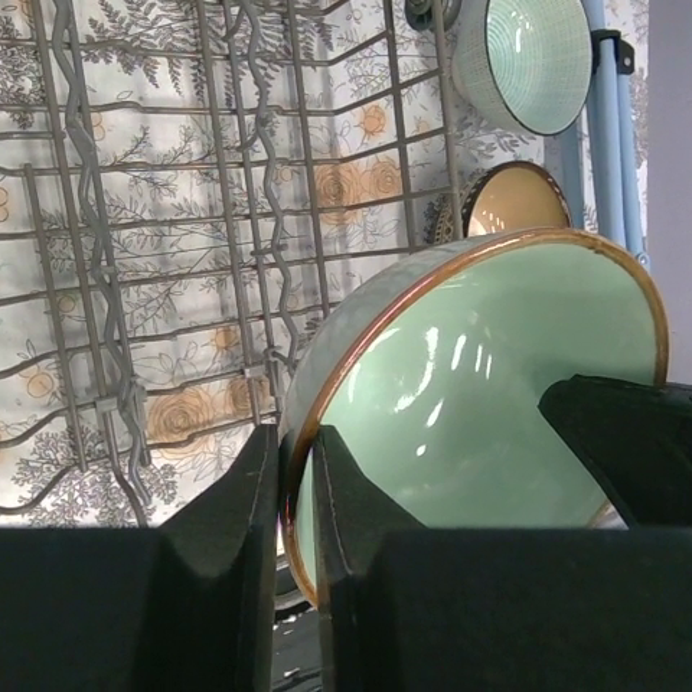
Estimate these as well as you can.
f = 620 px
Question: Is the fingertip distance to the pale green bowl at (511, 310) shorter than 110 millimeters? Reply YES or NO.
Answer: YES.

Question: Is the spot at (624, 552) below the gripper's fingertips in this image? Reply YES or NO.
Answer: YES.

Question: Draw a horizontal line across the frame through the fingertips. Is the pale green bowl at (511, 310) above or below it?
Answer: Above.

